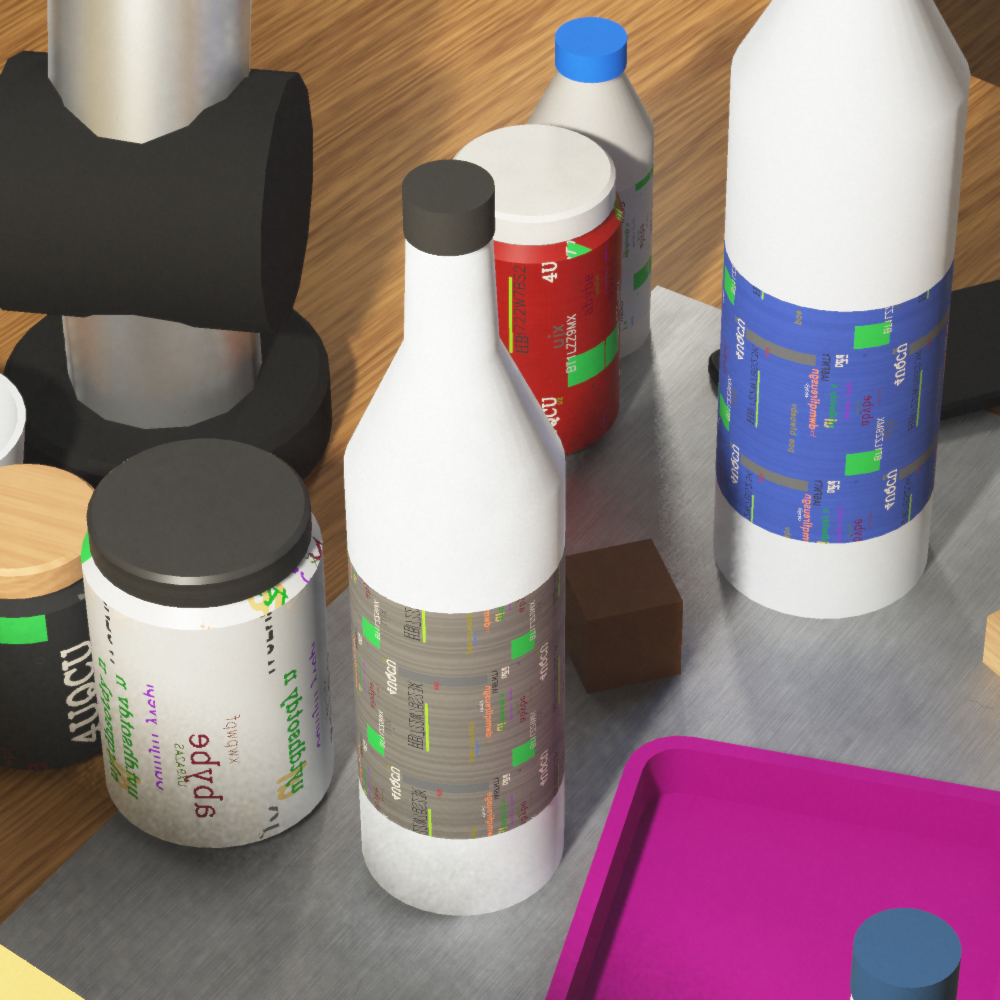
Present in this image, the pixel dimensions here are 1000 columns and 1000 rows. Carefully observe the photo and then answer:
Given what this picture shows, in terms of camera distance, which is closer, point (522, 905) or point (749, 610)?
point (522, 905)

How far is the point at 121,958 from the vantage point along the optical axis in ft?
4.329

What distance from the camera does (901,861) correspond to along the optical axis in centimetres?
134.9

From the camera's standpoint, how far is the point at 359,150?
1707 mm

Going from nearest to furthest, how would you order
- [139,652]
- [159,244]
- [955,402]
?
1. [139,652]
2. [159,244]
3. [955,402]

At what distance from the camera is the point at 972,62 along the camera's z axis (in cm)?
307.3

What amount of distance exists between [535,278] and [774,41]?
188 millimetres

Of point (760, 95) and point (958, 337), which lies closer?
point (760, 95)

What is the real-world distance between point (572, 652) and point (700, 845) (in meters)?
0.114

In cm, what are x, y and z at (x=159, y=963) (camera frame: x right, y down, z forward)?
(-12.4, 16.8, 131.7)

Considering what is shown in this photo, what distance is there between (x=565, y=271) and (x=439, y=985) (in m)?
0.313

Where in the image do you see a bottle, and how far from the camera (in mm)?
(457,582), 1228 mm

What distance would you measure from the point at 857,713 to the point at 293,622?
24.4cm

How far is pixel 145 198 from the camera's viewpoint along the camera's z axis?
4.645 feet

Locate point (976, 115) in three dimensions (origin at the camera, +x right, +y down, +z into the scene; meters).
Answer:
(0.226, -0.183, 1.725)

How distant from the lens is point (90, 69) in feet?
4.634

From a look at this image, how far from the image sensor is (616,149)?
1.514m

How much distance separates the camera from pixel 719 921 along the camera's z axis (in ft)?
4.352
